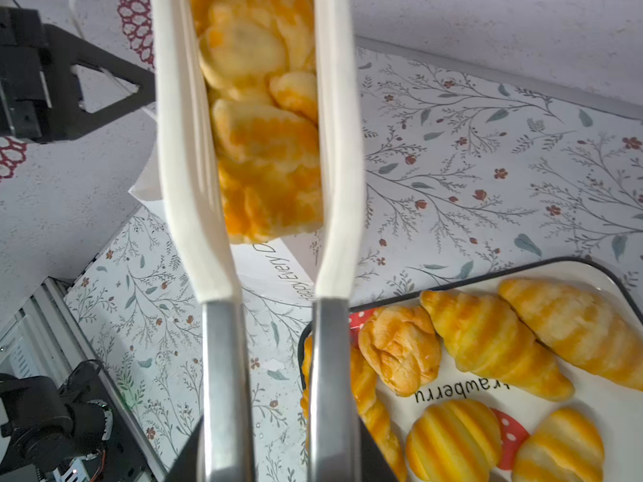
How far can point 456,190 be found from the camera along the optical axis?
0.474 meters

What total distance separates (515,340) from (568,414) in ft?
0.242

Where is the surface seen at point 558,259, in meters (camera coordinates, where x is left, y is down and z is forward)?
(-0.260, 0.019, 0.396)

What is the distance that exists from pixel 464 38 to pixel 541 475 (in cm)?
55.9

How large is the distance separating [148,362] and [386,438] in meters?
0.353

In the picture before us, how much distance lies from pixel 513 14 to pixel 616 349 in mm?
424

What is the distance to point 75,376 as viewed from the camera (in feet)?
1.537

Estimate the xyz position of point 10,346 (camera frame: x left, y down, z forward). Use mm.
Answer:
(577, 184, 529)

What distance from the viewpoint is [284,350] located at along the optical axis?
43.2cm

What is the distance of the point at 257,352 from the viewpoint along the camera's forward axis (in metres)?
0.439

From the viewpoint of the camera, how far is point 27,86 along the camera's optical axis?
0.538 feet

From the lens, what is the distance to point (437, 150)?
505mm

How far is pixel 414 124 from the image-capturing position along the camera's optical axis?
1.745 feet

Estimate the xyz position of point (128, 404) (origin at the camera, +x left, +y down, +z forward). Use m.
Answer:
(0.287, 0.227, 0.446)

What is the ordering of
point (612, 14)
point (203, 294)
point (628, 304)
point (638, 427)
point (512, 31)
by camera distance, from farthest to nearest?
point (512, 31), point (612, 14), point (628, 304), point (638, 427), point (203, 294)

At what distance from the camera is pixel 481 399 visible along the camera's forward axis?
0.372 m

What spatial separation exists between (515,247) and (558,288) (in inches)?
3.02

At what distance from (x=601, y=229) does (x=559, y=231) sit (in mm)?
40

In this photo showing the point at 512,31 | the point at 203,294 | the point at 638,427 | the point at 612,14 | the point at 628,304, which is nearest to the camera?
the point at 203,294

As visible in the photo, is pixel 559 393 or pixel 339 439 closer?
pixel 339 439

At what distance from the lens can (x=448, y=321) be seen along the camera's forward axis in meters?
0.367

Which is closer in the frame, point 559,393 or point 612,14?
point 559,393
